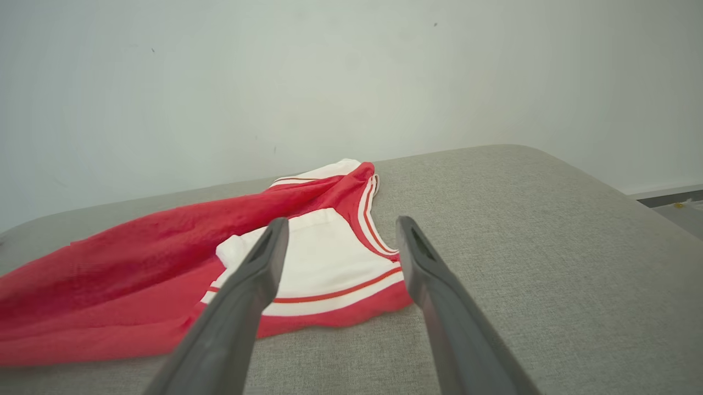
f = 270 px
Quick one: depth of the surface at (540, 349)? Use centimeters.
16.9

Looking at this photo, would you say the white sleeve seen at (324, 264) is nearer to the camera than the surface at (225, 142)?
yes

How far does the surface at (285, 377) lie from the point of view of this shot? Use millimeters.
177

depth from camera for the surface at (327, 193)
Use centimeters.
34.3

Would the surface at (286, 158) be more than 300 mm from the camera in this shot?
yes

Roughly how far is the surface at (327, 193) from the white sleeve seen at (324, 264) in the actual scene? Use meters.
0.127

